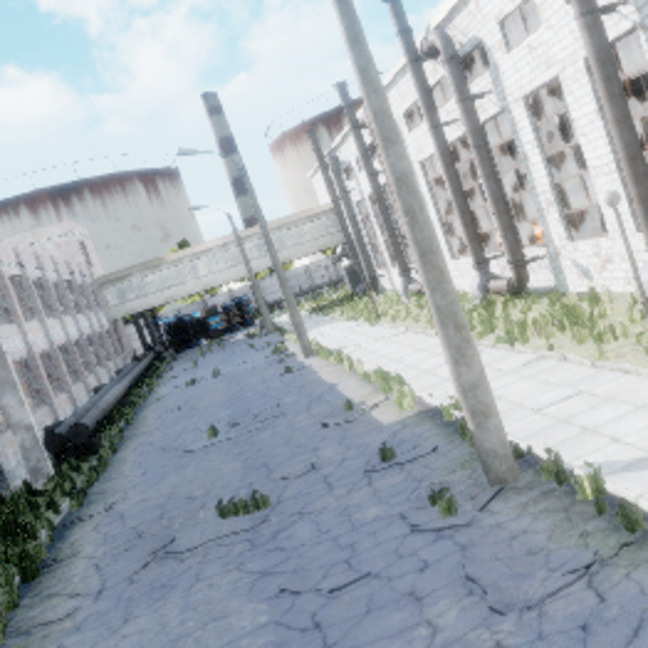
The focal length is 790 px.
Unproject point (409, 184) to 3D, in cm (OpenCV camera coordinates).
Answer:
(127, -201, 1114)

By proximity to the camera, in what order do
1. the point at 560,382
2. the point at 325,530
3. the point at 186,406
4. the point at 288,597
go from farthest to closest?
the point at 186,406
the point at 560,382
the point at 325,530
the point at 288,597

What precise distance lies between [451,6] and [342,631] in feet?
79.9

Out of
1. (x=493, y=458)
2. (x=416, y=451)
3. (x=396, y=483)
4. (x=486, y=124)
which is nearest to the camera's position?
(x=493, y=458)

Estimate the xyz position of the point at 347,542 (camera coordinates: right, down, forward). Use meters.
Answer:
(0.42, 3.16, 11.69)

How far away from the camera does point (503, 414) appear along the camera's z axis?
15190 millimetres

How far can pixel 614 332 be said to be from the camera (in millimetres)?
17648

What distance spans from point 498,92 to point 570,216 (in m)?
5.09

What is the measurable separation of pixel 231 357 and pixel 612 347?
3453 cm

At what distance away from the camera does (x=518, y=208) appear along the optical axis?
3087 centimetres

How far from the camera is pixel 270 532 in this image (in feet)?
44.2

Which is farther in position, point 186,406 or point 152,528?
point 186,406

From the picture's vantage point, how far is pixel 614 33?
63.0 ft

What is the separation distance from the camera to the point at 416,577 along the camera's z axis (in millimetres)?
9665

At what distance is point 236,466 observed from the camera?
1939 cm

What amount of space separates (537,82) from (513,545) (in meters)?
18.5

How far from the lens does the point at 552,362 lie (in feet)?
58.6

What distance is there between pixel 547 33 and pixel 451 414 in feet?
42.0

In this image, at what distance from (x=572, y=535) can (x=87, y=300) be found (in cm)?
5107

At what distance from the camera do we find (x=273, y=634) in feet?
31.9

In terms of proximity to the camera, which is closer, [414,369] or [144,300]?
[414,369]

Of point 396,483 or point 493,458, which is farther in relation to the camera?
point 396,483

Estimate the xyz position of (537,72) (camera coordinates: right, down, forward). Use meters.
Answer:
(6.80, -7.91, 23.85)
